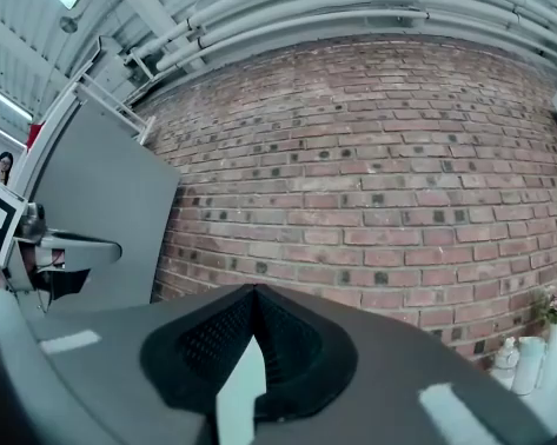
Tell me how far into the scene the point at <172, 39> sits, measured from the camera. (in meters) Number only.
0.711

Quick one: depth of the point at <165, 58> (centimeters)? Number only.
85.0

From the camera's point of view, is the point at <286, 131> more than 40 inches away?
no

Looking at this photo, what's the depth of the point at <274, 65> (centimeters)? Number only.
83.2

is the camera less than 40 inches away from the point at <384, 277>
yes

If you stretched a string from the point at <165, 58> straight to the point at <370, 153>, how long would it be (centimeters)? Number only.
159.3

